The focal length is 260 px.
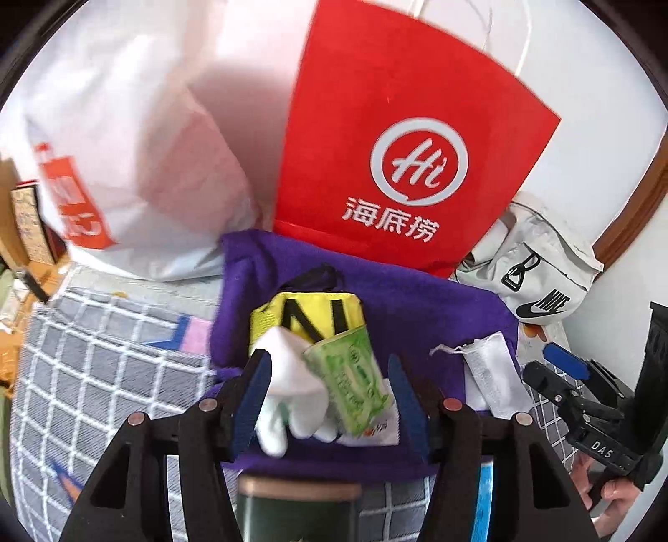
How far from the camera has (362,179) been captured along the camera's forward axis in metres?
0.204

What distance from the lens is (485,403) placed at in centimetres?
21.8

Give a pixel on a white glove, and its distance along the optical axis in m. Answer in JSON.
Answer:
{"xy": [292, 375], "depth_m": 0.158}

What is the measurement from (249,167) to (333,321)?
0.685 ft

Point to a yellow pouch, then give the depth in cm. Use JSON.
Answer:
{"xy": [309, 316], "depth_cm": 23.6}

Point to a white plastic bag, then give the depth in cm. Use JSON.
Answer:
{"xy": [138, 138], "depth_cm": 9.2}

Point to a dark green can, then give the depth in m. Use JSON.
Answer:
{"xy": [299, 508], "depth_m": 0.111}

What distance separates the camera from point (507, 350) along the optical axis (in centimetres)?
25.3

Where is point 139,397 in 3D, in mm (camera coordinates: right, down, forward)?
(-167, 94, 164)

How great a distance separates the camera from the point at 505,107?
0.423 ft

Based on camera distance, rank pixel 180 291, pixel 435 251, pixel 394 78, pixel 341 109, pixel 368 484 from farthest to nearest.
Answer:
pixel 435 251 → pixel 180 291 → pixel 368 484 → pixel 341 109 → pixel 394 78

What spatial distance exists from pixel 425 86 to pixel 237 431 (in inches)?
8.80

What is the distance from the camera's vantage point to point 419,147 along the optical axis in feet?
0.566

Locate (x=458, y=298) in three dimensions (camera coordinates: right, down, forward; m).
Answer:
(0.164, 0.011, 0.299)

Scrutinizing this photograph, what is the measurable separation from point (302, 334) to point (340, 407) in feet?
0.261

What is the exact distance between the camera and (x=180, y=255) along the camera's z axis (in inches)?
7.89

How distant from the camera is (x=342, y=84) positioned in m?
0.138

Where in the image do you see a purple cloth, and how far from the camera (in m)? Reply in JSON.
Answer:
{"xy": [417, 300], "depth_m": 0.295}

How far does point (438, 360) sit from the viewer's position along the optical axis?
10.36 inches

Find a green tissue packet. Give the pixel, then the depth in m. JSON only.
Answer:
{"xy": [355, 383], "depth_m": 0.175}

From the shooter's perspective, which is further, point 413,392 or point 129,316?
point 129,316

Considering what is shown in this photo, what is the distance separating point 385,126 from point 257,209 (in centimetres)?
15.7

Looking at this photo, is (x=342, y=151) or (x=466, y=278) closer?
(x=342, y=151)
